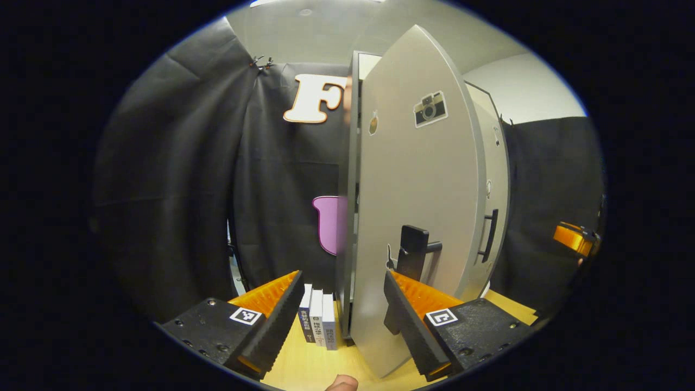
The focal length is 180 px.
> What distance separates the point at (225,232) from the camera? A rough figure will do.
Around 50 cm.
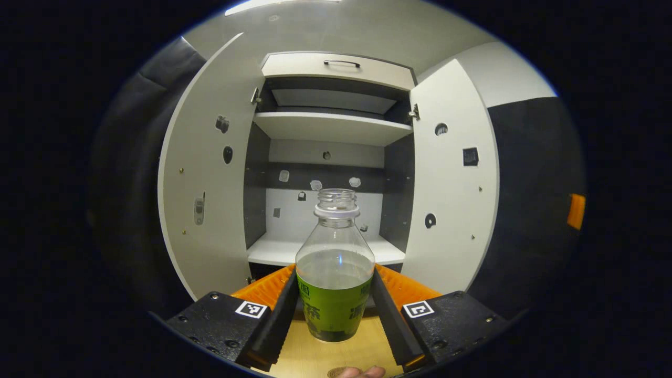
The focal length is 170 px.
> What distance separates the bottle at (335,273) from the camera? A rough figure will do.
Around 10 cm.
